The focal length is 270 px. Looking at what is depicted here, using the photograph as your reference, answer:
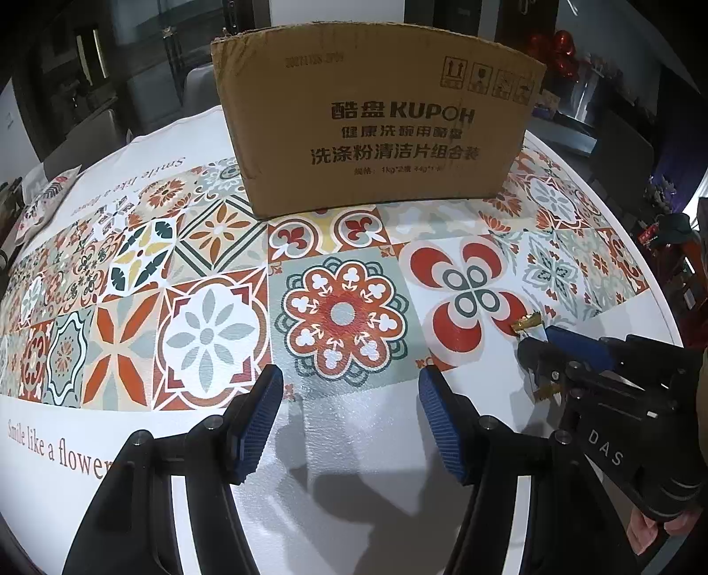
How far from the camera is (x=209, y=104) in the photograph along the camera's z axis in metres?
0.428

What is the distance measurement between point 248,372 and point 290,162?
139 millimetres

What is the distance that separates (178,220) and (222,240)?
0.073 meters

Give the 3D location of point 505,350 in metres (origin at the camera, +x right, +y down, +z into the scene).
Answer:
(0.099, 0.032, 0.152)

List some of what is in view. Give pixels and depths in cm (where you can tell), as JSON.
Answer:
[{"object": "printed snack bag", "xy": [42, 199]}, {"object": "patterned tile cloth", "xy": [204, 327], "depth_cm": 16.2}, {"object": "packet", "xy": [527, 322], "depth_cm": 15.3}, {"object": "brown cardboard box", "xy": [376, 120], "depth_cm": 14.8}]

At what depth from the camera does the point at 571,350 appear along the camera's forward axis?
0.408ft

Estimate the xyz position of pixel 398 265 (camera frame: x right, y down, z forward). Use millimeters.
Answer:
(34, -25, 186)

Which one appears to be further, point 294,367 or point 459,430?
point 294,367

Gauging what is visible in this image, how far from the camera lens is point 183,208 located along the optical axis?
22.9 centimetres

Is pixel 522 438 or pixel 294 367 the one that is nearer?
pixel 522 438

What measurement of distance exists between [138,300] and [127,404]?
86 mm

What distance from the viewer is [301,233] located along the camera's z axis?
0.203 metres

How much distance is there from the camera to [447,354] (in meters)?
0.153

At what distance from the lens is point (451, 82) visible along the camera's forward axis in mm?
124

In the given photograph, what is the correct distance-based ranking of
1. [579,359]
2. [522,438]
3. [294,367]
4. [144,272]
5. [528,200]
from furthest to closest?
[528,200] > [144,272] > [294,367] > [579,359] > [522,438]

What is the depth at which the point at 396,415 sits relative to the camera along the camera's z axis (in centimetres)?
13.6

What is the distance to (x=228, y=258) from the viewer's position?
19.1 centimetres

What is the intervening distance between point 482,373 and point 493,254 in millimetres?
100
